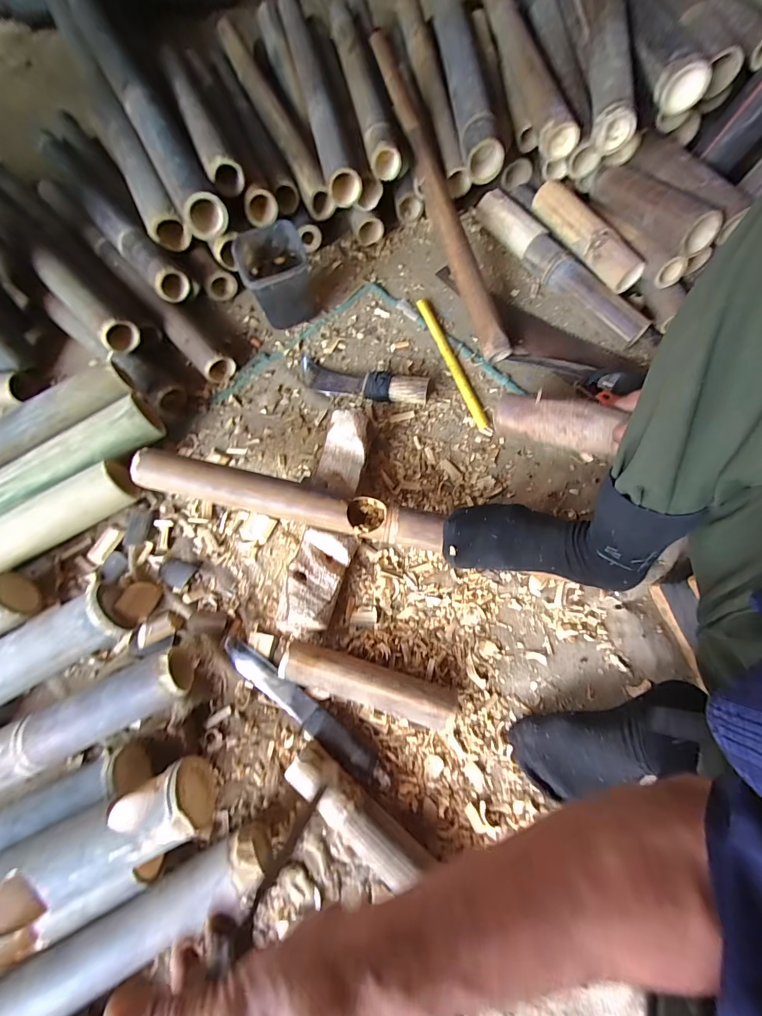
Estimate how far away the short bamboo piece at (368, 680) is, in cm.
49.7
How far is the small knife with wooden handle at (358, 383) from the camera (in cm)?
66.1
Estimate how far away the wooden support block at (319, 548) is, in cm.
56.4
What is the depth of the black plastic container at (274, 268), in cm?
67.5
